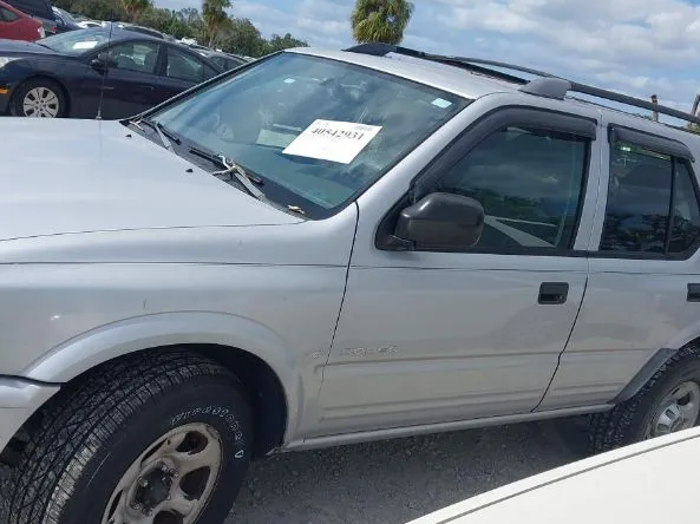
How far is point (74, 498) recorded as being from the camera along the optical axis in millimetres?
2243

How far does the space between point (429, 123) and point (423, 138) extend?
0.36 feet

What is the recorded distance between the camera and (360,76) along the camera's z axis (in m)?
3.50

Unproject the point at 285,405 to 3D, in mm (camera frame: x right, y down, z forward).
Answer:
(-224, 493, 2780)

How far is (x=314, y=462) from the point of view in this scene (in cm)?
384

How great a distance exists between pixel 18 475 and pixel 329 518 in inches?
57.8

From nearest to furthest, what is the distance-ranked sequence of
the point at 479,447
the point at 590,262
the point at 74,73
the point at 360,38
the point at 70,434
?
the point at 70,434
the point at 590,262
the point at 479,447
the point at 74,73
the point at 360,38

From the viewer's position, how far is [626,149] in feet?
12.5

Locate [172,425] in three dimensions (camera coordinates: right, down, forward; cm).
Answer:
(-53, 49, 242)

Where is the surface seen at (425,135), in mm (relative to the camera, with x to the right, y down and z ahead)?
(280, -472, 3059)

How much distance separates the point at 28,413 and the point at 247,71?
7.62 feet

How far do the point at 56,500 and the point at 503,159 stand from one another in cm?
208

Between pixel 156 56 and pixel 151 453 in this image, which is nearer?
pixel 151 453

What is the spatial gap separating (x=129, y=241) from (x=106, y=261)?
102 millimetres

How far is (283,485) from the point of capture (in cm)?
357

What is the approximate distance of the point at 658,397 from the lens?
4.21 metres

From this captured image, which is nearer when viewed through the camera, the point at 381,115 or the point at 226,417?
the point at 226,417

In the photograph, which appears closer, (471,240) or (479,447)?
(471,240)

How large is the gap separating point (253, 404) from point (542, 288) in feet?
4.26

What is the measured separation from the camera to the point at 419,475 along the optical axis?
13.1ft

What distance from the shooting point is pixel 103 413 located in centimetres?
229

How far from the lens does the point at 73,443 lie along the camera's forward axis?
2265 mm

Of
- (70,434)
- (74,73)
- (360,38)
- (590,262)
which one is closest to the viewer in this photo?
(70,434)
